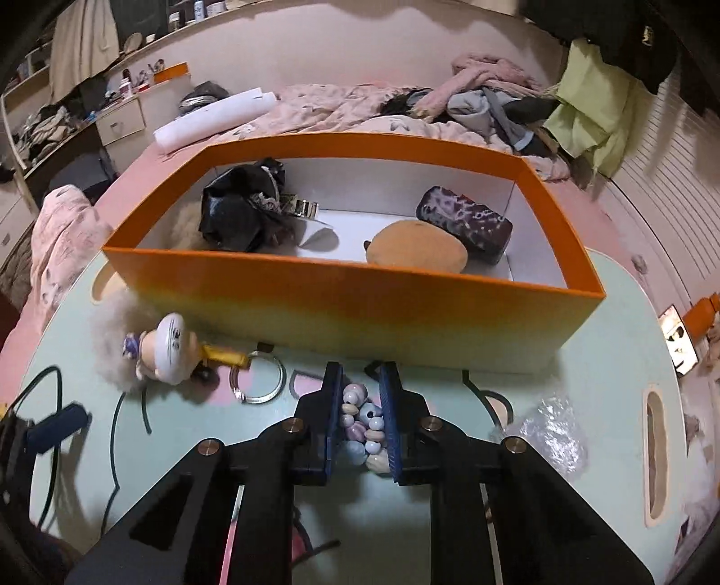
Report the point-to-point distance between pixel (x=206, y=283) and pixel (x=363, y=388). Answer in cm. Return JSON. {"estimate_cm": 7.7}
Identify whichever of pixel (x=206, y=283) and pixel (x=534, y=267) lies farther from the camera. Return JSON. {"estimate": "pixel (x=534, y=267)"}
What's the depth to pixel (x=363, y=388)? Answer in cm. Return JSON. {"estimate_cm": 11.2}
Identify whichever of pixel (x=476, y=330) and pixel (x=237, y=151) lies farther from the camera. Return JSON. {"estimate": "pixel (x=237, y=151)"}
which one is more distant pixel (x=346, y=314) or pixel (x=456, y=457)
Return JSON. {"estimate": "pixel (x=346, y=314)"}
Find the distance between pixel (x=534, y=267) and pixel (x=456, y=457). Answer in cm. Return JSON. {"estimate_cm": 11.8}
